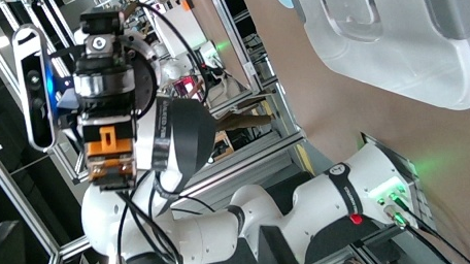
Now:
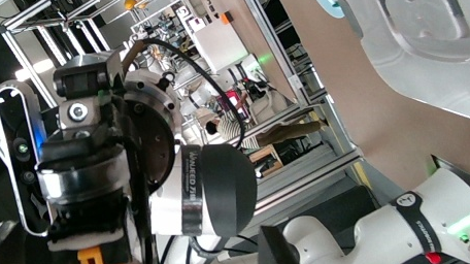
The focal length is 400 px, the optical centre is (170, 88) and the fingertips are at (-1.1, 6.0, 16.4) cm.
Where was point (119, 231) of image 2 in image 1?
[128, 116]
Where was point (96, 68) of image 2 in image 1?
[111, 15]
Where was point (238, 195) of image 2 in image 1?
[199, 140]
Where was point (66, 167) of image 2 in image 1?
[96, 73]
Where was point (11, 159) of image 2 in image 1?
[26, 88]
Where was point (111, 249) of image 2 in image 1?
[121, 128]
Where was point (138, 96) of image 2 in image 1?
[130, 45]
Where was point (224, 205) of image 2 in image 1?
[187, 146]
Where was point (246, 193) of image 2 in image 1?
[205, 141]
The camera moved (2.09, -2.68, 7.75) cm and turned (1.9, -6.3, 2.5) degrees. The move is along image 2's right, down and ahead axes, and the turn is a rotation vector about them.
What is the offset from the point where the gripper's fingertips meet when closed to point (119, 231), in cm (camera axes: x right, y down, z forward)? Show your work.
In image 1: (128, 116)
Lens distortion: small
Without the rotation = (128, 116) rotated by (-1.9, 6.3, -2.5) degrees = (174, 130)
Disparity in y = 130 - 231 = -101 px
Pixels from centre = 130 - 88 = 42 px
Depth = (focal length * move down - pixels from centre * move ahead) / disparity = (400 * (-2.68) - 42 * 7.75) / (-101) = (-1072 - 325.5) / (-101) = -1397.5 / (-101) = 13.8 cm
Right of the camera = (x - centre x) * depth / focal length = (119 - 170) * 13.8 / 400 = -1.8 cm
Down from the camera = (y - centre y) * depth / focal length = (231 - 88) * 13.8 / 400 = 4.9 cm
Offset = (right, down, depth) - fingertips = (-1.8, 4.9, 13.8) - (-1.1, 6.0, 16.4) = (-0.7, -1.1, -2.6) cm
Is that point where the fingertips would close? maybe
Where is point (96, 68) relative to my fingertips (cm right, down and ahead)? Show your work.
In image 1: (111, 15)
Lens distortion: small
Without the rotation = (111, 15) rotated by (-1.9, 6.3, -2.5) degrees = (153, 31)
Disparity in x = 153 - 96 = 57 px
Pixels from centre = 153 - 170 = -17 px
Depth = (focal length * move right - pixels from centre * move ahead) / disparity = (400 * 2.09 - (-17) * 7.75) / 57 = (836 - (-131.75)) / 57 = 967.75 / 57 = 17.0 cm
Right of the camera = (x - centre x) * depth / focal length = (96 - 170) * 17.0 / 400 = -3.1 cm
Down from the camera = (y - centre y) * depth / focal length = (68 - 88) * 17.0 / 400 = -0.8 cm
Offset = (right, down, depth) - fingertips = (-3.1, -0.8, 17.0) - (-1.1, 6.0, 16.4) = (-2.0, -6.8, 0.6) cm
Is that point where the fingertips would close? no
